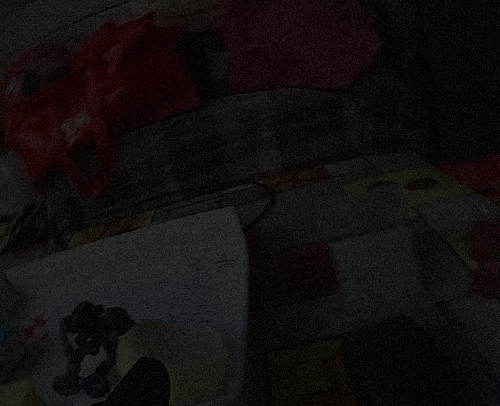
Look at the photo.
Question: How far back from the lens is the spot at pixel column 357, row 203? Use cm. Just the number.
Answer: 24.7

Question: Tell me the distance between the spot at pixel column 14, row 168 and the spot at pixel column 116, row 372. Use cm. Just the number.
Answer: 77.6

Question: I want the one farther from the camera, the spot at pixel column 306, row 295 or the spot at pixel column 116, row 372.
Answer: spot at pixel column 306, row 295

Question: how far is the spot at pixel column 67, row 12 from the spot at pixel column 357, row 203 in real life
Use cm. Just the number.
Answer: 102.3

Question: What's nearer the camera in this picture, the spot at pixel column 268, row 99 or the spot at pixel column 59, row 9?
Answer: spot at pixel column 268, row 99

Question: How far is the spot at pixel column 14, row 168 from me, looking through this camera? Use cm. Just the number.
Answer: 79.8

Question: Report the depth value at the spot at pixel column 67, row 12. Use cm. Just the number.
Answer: 90.0

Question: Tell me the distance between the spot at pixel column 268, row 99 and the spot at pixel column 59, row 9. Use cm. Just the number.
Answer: 73.8

